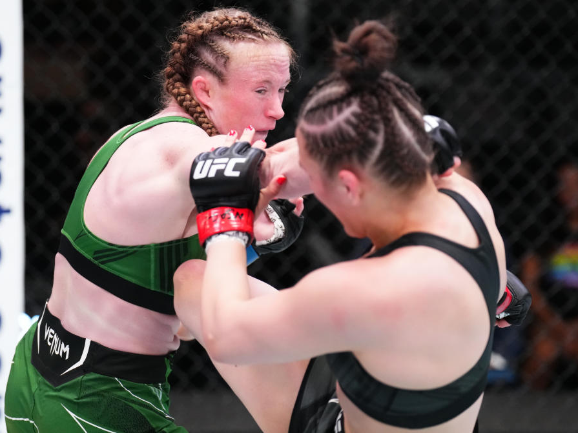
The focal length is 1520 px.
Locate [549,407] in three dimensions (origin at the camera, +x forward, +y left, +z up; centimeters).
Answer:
(609, -104, -77)

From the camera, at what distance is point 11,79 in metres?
4.30

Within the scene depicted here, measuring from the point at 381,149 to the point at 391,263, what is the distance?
0.53ft

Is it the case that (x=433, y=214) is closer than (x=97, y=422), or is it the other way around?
(x=433, y=214)

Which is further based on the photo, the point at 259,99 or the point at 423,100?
the point at 423,100

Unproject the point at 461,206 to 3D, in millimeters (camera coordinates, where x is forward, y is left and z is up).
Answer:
(2367, -269, 15)

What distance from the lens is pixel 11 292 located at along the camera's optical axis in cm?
432

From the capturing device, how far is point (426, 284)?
208 centimetres

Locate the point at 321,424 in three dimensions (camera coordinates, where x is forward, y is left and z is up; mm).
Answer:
(2783, -59, -381)

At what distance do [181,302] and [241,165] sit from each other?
411 millimetres

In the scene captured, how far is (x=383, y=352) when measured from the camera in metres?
2.17

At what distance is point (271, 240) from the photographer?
10.7 feet

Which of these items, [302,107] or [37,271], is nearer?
[302,107]

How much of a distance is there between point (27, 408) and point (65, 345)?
186 mm

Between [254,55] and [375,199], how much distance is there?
37.6 inches

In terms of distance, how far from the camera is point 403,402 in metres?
2.29

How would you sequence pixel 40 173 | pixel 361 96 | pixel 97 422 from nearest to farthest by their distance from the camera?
pixel 361 96, pixel 97 422, pixel 40 173

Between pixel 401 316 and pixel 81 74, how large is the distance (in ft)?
13.1

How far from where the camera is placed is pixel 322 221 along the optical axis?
5949 mm

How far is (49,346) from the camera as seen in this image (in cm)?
309

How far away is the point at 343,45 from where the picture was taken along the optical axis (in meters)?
2.19

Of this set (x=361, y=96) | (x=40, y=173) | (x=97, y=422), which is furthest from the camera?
(x=40, y=173)

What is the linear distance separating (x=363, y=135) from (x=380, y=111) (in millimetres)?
51
